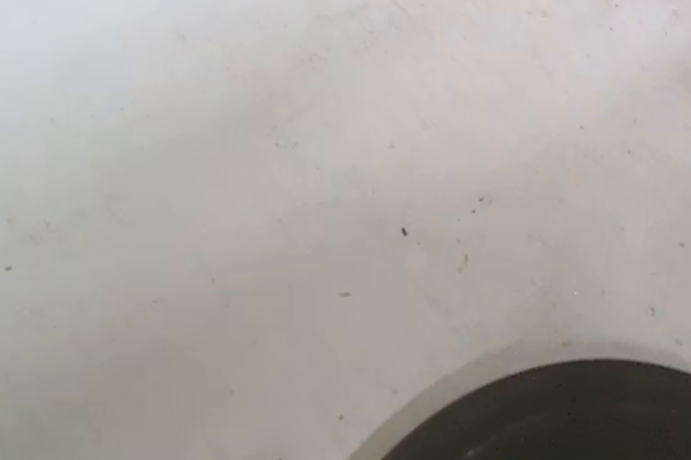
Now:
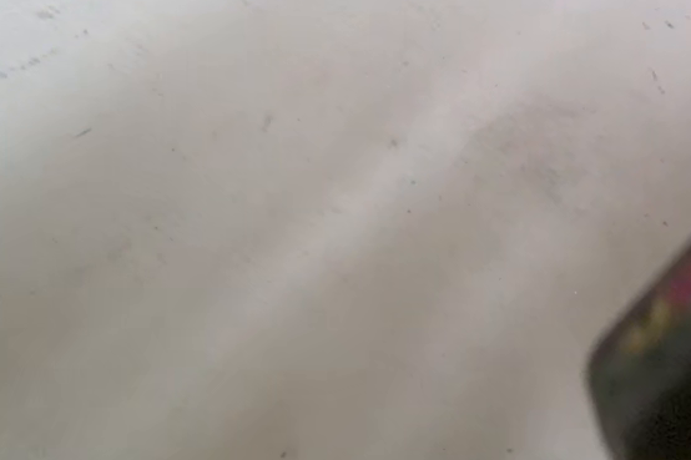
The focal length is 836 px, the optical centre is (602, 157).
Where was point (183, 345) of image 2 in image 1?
[404, 94]
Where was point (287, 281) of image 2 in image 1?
[497, 62]
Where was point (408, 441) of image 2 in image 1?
[591, 215]
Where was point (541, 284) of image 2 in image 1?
out of view
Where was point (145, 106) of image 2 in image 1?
out of view
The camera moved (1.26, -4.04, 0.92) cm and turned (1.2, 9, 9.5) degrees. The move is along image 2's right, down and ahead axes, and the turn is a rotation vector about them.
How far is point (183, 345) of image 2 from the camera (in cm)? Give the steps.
Match in image 1: (404, 94)
Lens distortion: small, but non-square pixels can throw off triangulation
Estimated depth ≈ 19.4 cm
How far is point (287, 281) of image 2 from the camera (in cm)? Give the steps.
Match in image 1: (497, 62)
Lens distortion: small, but non-square pixels can throw off triangulation
Estimated depth ≈ 20.9 cm
